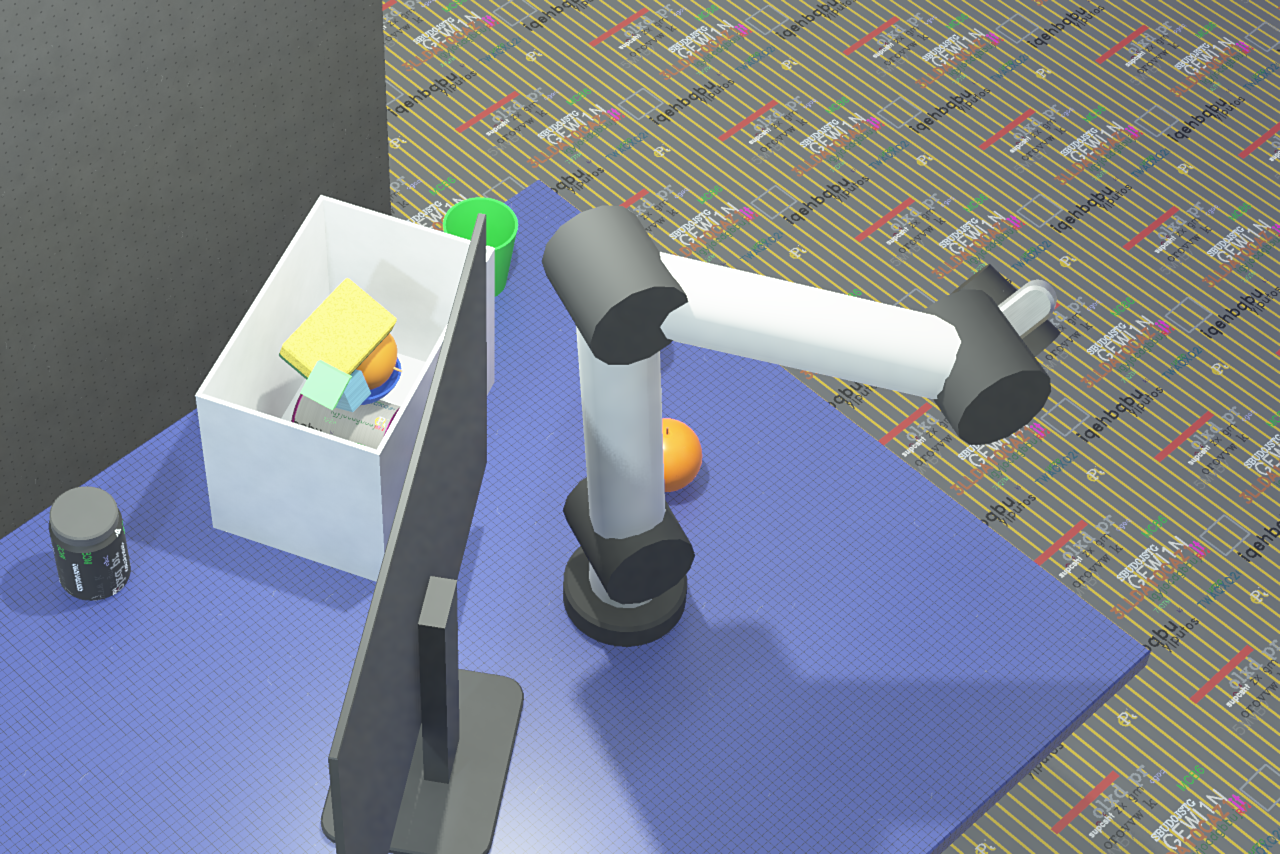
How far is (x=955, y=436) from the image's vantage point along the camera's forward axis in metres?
4.19

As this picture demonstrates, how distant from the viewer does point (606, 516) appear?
267.8 centimetres

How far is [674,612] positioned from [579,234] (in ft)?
1.74

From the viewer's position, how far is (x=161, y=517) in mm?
2886

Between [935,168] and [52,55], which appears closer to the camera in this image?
[52,55]

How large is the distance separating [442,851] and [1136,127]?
2.44m

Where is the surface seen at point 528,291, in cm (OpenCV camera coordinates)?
(-12.8, -15.6, 311.1)

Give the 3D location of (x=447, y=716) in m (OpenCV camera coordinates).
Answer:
(-0.184, 0.277, 2.591)

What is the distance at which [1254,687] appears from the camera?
154.39 inches

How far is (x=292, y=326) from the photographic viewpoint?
291.7cm

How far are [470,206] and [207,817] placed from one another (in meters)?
0.79

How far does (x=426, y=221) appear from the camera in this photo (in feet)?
14.54

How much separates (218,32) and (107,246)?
0.955 feet

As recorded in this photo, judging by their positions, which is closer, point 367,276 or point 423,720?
point 423,720

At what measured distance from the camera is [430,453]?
94.47 inches

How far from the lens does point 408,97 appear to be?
15.131 ft
